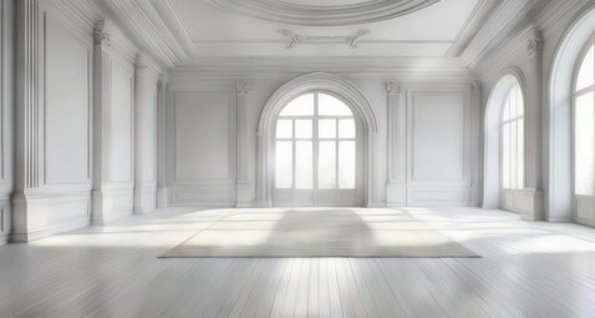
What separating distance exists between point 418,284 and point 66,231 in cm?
594

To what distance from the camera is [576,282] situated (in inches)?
149

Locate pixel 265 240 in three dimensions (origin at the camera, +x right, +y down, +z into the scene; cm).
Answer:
(-42, 111, 625)

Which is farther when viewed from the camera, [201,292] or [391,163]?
[391,163]

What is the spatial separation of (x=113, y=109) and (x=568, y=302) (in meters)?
8.48

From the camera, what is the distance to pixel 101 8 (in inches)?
317

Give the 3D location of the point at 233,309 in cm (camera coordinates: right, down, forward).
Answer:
(-44, 105, 321)

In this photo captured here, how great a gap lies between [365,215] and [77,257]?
5919 mm

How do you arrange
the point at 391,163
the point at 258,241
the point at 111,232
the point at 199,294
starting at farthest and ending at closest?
the point at 391,163 > the point at 111,232 > the point at 258,241 > the point at 199,294

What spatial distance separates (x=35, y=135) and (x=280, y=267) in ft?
13.9

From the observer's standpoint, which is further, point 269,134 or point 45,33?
point 269,134

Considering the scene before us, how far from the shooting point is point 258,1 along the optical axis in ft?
27.9

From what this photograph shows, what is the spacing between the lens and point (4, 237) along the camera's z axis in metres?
6.13

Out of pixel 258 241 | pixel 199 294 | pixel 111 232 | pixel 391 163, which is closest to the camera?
pixel 199 294

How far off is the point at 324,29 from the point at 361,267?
655 centimetres

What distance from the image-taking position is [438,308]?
316cm

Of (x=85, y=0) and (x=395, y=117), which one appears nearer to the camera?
(x=85, y=0)

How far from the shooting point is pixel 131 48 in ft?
32.6

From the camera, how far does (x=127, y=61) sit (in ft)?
32.9

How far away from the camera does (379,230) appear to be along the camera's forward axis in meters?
7.19

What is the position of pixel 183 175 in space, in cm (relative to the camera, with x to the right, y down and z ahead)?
(-305, 43, 1241)

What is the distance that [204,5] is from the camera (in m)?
8.47

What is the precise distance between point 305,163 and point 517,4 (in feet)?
22.7
